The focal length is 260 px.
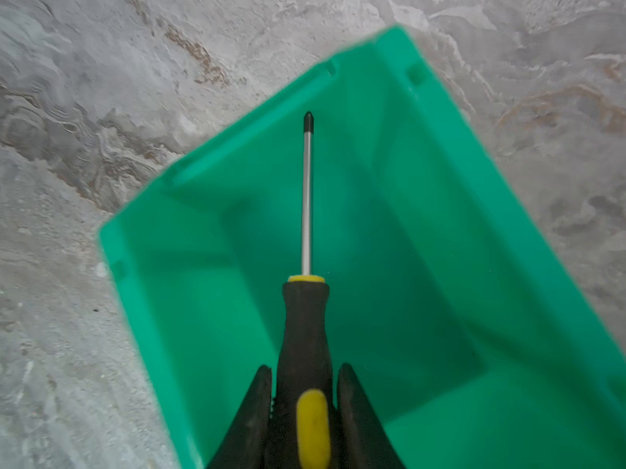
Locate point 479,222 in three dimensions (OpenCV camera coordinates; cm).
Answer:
(5.3, -0.4, 8.5)

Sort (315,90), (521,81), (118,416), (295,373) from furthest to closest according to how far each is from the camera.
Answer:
(118,416) → (521,81) → (315,90) → (295,373)

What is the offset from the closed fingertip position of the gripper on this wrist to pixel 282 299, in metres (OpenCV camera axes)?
(-0.018, -0.014, 0.063)

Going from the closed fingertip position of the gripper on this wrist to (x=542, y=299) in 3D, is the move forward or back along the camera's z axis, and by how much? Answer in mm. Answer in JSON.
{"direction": "back", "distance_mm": 19}

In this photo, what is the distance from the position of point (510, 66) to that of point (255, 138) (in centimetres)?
14.9

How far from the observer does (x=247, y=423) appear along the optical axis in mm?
66

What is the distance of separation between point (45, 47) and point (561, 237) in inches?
16.01

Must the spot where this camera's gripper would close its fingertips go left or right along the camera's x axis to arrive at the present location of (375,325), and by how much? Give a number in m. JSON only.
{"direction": "right", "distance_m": 0.035}

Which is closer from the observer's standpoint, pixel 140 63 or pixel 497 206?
pixel 497 206

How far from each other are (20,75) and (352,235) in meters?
0.325

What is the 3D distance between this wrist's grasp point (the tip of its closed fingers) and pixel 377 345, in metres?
0.063

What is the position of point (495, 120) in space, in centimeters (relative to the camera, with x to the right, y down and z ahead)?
(10.2, -5.9, 14.7)

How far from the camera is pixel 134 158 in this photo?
19.6 cm

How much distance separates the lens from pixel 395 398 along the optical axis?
143mm

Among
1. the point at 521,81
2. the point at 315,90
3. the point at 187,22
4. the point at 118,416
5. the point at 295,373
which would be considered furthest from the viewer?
the point at 187,22

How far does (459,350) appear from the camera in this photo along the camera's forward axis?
139mm

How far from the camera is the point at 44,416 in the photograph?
18.6cm

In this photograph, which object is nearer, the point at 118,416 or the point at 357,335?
the point at 357,335

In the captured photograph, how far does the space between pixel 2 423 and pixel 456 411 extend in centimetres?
31.2

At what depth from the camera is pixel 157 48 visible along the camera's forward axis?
0.203m

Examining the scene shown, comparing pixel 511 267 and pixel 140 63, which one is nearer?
pixel 511 267

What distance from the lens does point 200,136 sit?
18.6 centimetres

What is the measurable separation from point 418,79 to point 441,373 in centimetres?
13.1

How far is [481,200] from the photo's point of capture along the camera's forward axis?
81mm

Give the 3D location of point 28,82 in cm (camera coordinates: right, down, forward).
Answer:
(-25.2, -12.5, 22.8)

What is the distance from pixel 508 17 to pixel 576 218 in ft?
0.369

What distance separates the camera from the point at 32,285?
0.202m
